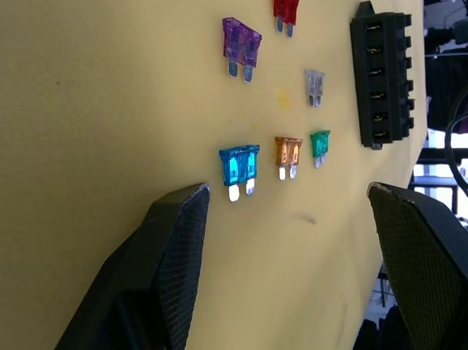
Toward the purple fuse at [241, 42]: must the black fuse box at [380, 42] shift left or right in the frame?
Left.
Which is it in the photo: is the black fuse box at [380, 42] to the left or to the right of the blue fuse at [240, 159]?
Right.
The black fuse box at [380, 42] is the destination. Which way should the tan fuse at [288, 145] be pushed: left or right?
Right.
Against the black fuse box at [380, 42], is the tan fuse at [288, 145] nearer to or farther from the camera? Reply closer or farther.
Closer.
